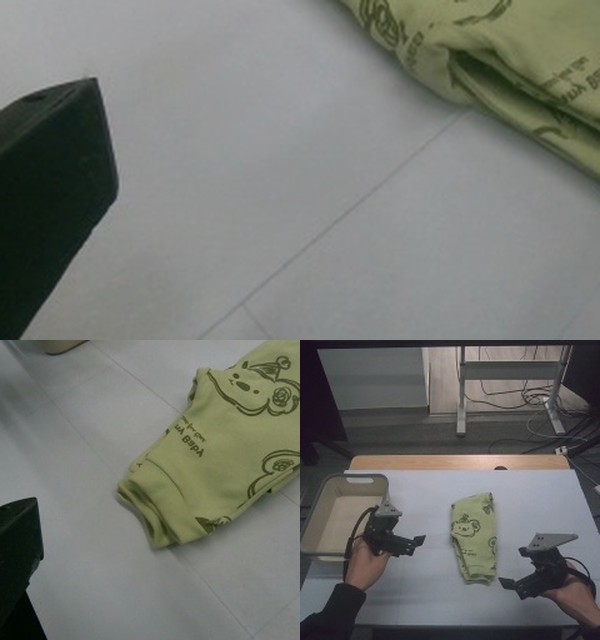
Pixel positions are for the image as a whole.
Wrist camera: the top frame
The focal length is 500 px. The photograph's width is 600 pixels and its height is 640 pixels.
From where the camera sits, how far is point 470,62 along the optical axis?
0.221 metres

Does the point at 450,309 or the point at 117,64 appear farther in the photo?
the point at 117,64

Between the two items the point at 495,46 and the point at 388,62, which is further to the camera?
the point at 388,62

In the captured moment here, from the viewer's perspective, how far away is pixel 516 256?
20.3 cm

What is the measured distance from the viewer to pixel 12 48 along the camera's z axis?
23.8 cm

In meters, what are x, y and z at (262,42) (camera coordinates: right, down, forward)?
(-0.019, -0.064, 0.245)

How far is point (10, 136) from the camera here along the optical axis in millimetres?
67

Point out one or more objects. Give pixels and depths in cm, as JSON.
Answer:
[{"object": "garment", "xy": [513, 5], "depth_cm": 22.6}]

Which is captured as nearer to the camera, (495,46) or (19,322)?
(19,322)

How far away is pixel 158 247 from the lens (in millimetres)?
201

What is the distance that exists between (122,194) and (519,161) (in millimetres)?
174

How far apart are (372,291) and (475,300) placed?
4.1 cm

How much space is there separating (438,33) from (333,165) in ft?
0.237

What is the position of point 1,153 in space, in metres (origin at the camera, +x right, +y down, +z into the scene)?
(-0.038, -0.002, 0.064)

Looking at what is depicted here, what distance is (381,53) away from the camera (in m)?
0.245

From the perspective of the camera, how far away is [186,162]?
21.7 cm

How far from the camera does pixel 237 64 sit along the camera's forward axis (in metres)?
0.239

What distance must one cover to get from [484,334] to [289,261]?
80mm
